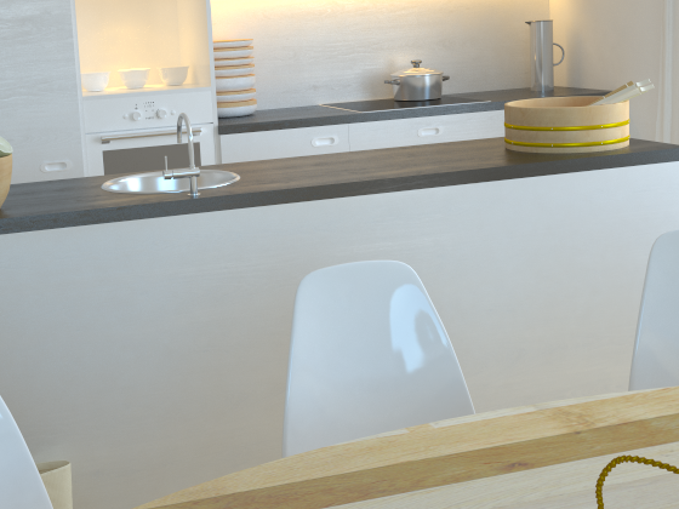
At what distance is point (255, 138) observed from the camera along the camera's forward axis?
184 inches

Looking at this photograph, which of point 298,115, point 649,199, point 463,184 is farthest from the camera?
point 298,115

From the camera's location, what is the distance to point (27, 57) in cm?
425

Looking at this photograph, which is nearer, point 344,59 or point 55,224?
point 55,224

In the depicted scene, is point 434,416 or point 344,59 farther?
point 344,59

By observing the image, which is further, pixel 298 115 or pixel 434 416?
pixel 298 115

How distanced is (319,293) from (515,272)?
112 centimetres

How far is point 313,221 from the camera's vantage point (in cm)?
291

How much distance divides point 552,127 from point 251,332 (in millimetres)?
1121

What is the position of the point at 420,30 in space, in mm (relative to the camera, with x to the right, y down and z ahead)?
(413, -1148, 5503)

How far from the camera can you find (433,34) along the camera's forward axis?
5536 millimetres

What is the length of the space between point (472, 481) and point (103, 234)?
1405 mm

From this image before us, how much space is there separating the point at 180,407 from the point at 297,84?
2759 mm

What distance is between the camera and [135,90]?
4614 millimetres

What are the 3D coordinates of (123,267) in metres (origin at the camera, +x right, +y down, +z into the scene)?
(-0.56, 0.03, 2.74)

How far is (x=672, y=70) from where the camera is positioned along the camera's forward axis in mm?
4820

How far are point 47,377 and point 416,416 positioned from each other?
102 centimetres

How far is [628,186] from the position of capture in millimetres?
3253

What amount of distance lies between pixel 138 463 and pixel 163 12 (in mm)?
2746

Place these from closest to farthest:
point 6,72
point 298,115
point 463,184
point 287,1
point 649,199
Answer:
1. point 463,184
2. point 649,199
3. point 6,72
4. point 298,115
5. point 287,1

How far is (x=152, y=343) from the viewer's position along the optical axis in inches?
111

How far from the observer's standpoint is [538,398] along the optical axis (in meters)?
3.28

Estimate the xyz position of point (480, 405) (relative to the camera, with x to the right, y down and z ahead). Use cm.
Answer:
(40, 43, 321)
